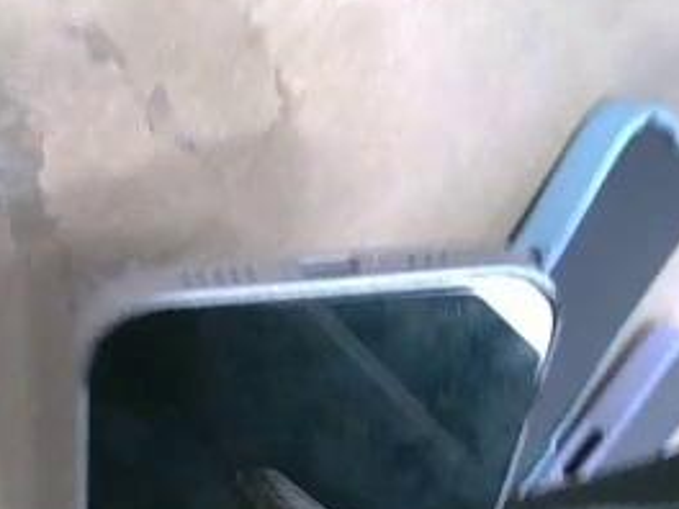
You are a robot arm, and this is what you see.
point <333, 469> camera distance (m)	0.173
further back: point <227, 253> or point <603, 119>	point <603, 119>
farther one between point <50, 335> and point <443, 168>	point <443, 168>
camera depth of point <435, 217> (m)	0.265
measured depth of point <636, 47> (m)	0.297
